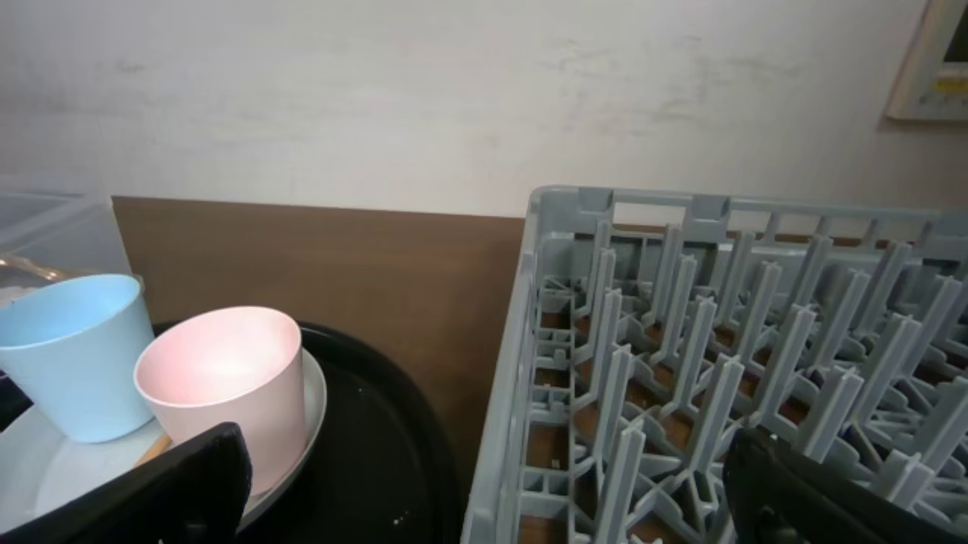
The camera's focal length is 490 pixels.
Q: In a horizontally flipped copy of this photo, which side of the pink cup at <220, 367> would the light blue cup at <68, 340> be on: left or right?
A: right
Q: Does the pink cup at <220, 367> come after or before the image centre in a left-to-right scan?
A: before
Q: If the gripper moved a little to the right in this view, would it get closer to the light blue cup at <68, 340>?
A: no
